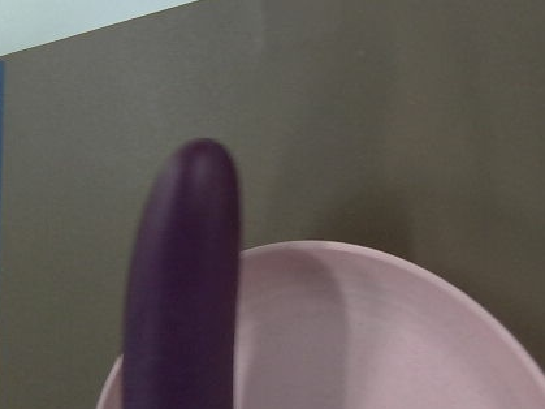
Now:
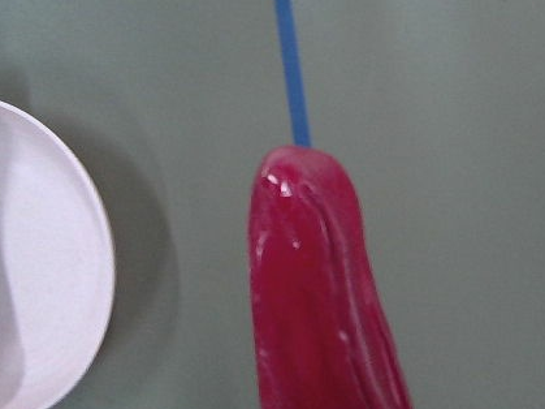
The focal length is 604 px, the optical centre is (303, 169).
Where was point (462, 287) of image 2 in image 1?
out of view
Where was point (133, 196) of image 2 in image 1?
out of view
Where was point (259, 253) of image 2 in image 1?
out of view
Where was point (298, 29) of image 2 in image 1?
out of view
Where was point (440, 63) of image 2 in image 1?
out of view
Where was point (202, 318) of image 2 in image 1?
out of view
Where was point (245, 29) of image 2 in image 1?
out of view
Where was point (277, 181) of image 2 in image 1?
out of view
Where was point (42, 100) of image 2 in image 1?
[442, 254]
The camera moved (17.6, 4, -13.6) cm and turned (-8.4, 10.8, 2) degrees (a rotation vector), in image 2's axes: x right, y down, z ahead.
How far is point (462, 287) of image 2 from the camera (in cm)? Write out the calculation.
In image 1: out of view, so can't triangulate
Depth by eye ≈ 33.2 cm
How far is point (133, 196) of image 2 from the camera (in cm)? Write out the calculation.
In image 1: out of view, so can't triangulate
Depth by eye ≈ 37.2 cm
